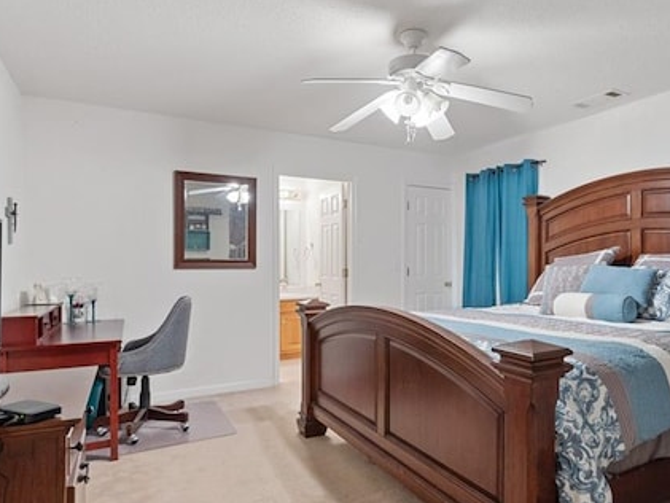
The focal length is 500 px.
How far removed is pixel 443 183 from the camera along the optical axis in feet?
18.7

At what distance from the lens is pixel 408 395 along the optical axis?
7.65 ft

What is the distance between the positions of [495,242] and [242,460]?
3.20 m

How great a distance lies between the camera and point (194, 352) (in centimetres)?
459

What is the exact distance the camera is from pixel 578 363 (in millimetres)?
1716

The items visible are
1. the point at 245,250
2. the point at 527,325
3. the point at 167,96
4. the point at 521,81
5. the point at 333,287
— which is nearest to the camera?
the point at 527,325

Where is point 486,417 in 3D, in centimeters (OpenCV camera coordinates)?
(57, 62, 179)

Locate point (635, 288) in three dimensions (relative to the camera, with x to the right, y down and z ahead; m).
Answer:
(1.84, 0.23, 2.83)

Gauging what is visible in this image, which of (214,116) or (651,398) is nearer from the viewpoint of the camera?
(651,398)

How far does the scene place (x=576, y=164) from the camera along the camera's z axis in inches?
164

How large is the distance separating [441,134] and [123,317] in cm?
300

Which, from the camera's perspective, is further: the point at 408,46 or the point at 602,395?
the point at 408,46

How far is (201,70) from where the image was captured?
11.2 ft

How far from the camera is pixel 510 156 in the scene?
492 cm

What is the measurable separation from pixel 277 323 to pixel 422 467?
2.94 metres

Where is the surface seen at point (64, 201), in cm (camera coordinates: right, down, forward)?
(-207, -38, 424)

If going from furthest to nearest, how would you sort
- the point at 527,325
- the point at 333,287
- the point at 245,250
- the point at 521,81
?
1. the point at 333,287
2. the point at 245,250
3. the point at 521,81
4. the point at 527,325

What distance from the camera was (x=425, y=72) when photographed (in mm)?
2431

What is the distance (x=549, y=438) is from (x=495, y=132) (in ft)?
12.2

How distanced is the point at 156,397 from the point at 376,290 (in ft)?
7.53

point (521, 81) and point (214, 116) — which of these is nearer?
point (521, 81)

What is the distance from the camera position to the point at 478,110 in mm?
4040

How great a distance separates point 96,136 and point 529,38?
3377mm
